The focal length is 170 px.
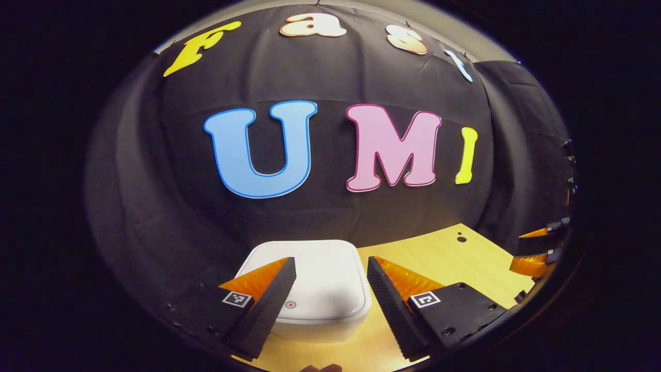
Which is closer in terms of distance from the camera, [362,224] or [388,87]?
[388,87]

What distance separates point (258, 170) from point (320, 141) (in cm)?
20.8

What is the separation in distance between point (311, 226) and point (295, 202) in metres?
0.126

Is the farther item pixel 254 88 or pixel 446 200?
pixel 446 200

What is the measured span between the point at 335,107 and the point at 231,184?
1.347ft

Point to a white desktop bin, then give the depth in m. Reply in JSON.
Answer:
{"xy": [315, 289], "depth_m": 0.207}

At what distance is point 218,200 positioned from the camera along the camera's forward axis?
1.538ft

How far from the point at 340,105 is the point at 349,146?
14.5 cm

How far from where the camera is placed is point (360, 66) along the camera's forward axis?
377 mm

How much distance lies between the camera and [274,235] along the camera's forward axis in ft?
1.860

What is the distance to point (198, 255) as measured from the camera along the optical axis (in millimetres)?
510

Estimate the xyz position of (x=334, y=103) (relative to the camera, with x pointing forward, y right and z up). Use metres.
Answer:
(0.417, 0.013, 0.286)

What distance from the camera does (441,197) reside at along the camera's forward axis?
0.591 m

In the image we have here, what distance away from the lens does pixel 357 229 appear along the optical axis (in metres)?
0.622

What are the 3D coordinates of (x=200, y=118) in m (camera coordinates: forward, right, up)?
(0.354, -0.411, 0.258)

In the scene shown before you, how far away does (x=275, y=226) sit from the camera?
547mm

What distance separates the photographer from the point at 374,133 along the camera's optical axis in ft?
1.513

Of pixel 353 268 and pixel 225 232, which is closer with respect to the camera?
pixel 353 268
